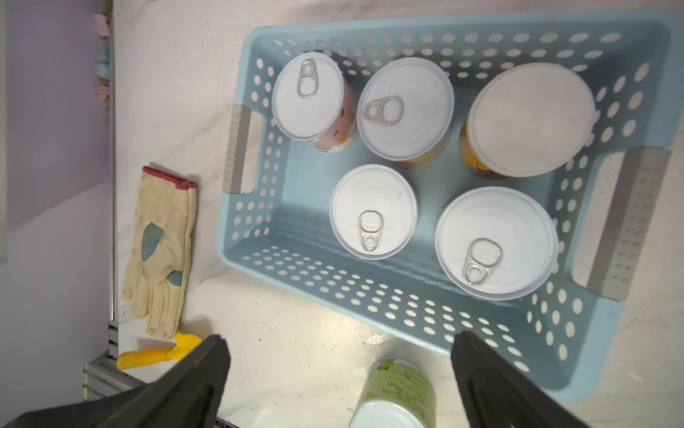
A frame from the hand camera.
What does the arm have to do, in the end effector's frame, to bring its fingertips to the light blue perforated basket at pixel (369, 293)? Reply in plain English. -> Move 1.1 in to the right, 3.0 in down and 4.1 in forward.
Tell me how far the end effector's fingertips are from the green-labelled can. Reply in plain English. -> roughly 6.6 in
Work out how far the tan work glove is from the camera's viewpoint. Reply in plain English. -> It's 14.8 in away.
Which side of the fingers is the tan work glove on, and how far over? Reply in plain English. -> Should be 11.0 in to the left.
